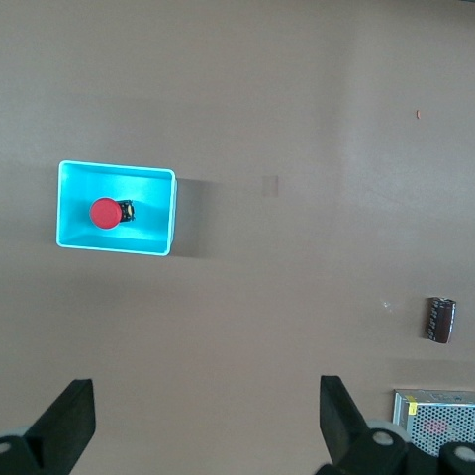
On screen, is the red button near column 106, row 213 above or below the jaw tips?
Above
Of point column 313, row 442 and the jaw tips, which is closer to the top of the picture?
The jaw tips
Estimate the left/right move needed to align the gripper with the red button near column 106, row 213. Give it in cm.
left 14.9
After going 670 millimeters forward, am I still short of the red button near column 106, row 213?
No
